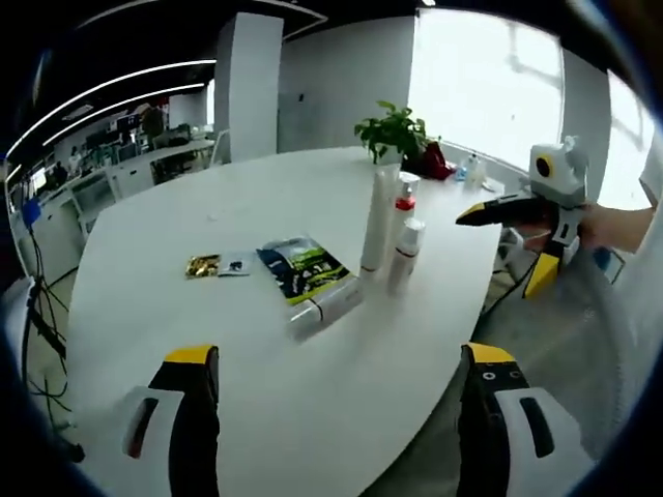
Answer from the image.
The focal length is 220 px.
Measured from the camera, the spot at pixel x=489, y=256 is 44.8 cm away.
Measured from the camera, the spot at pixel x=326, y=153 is 126.1 cm away.
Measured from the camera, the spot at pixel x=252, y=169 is 88.6 cm away.
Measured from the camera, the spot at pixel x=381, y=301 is 32.2 cm away.
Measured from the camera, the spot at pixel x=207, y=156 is 279.9 cm away.
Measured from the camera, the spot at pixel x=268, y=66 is 206.6 cm away.
